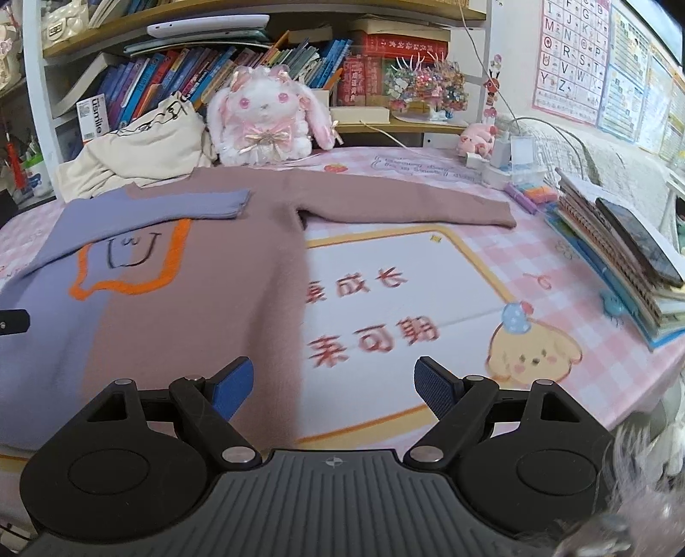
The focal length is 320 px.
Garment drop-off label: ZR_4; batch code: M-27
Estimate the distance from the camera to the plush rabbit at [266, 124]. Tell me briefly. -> Estimated at 18.1 inches.
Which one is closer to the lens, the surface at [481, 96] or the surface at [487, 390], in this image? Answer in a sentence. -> It's the surface at [487, 390].
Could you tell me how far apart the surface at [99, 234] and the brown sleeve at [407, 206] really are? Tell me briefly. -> About 14.9 inches apart.
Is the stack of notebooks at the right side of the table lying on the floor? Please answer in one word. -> No
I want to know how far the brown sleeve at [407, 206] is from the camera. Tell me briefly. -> About 15.0 inches from the camera.
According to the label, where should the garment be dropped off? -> The garment should be dropped off at ZR_4.
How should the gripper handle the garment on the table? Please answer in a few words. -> Pinch the fabric edge gently
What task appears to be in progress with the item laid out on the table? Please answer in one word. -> Folding
